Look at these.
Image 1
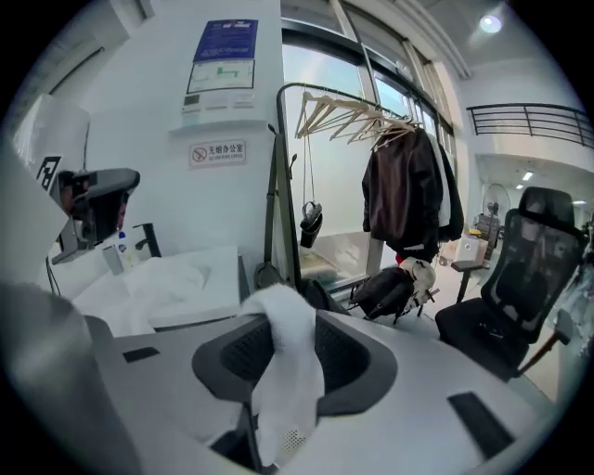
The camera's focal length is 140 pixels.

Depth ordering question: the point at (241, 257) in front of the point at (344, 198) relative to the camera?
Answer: yes
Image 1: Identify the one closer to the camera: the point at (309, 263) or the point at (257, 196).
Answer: That would be the point at (257, 196).
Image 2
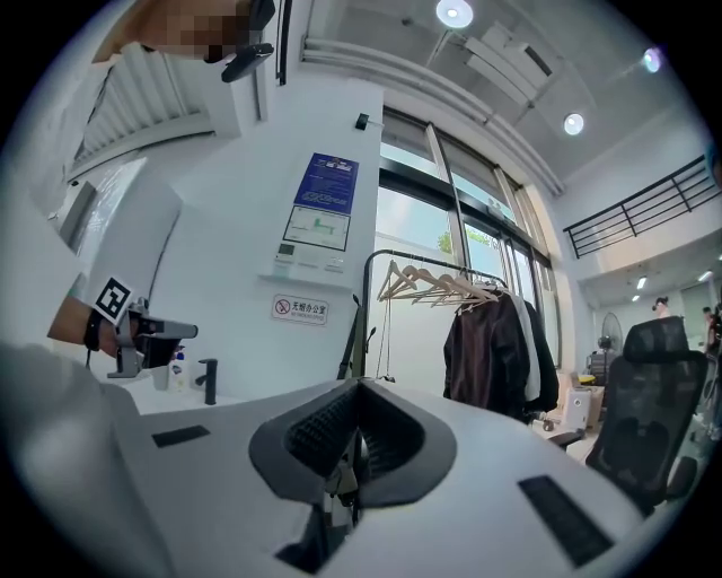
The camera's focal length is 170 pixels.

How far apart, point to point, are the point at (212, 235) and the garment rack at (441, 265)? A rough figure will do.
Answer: Around 1.22 meters.
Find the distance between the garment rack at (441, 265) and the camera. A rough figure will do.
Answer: It's about 0.90 meters away.
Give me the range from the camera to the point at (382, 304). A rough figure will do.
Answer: It's roughly 1.05 meters from the lens.
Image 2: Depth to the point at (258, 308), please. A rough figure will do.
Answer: 0.68 meters, roughly.
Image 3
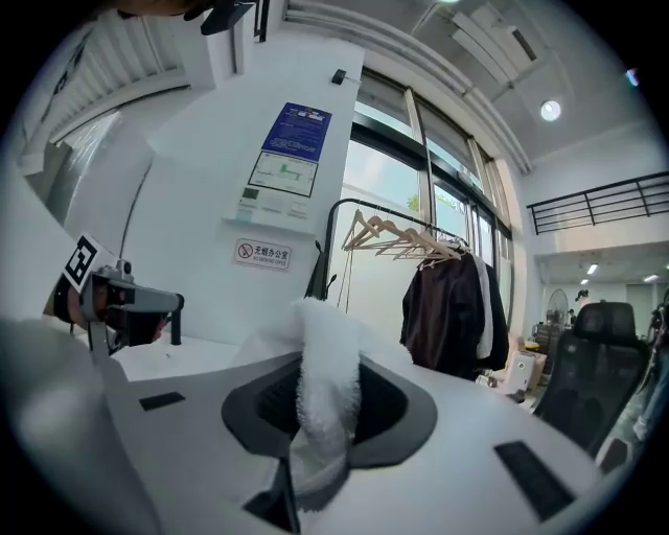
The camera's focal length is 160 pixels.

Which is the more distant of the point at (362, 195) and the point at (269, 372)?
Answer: The point at (362, 195), it's more distant.
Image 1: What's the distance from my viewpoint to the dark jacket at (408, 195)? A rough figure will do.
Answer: Roughly 0.59 meters.
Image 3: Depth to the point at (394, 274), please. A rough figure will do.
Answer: Approximately 1.10 meters.
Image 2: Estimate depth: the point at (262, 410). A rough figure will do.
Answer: It's roughly 0.06 meters from the lens.
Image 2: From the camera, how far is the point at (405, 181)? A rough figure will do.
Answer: I'd say 1.43 meters.
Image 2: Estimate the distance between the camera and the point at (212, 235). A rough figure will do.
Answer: The point at (212, 235) sits about 0.66 meters away.
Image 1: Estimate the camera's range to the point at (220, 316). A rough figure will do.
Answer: Roughly 0.26 meters from the viewpoint.
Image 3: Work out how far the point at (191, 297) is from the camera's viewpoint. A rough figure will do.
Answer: The depth is 0.55 meters.
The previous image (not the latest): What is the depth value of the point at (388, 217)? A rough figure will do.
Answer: I'd say 1.41 meters.
